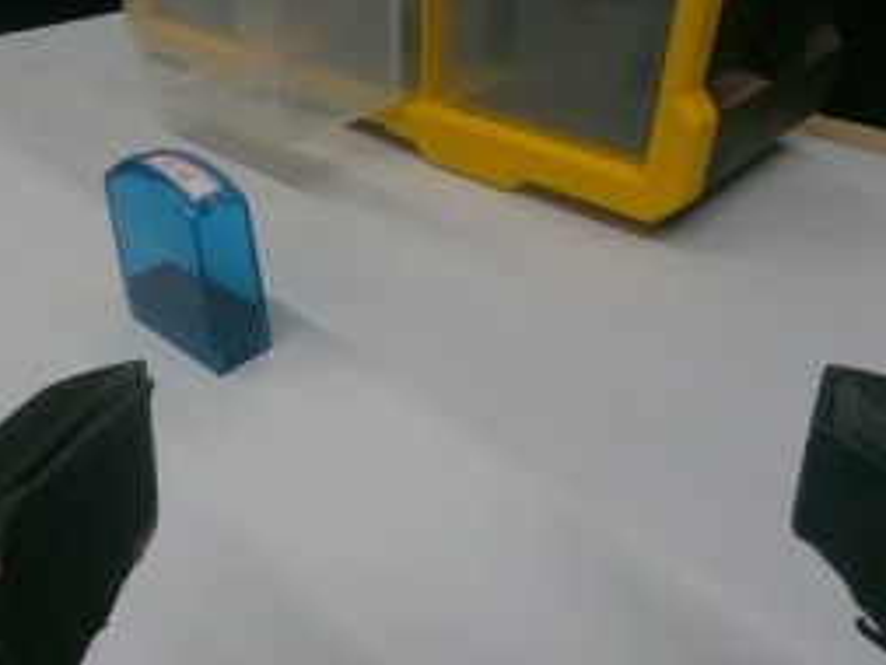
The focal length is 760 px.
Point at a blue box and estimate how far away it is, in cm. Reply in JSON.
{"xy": [187, 260], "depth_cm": 21.6}
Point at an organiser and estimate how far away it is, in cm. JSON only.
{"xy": [569, 47], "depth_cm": 29.7}
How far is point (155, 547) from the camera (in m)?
0.184
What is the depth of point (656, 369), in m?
0.239
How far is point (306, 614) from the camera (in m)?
0.169
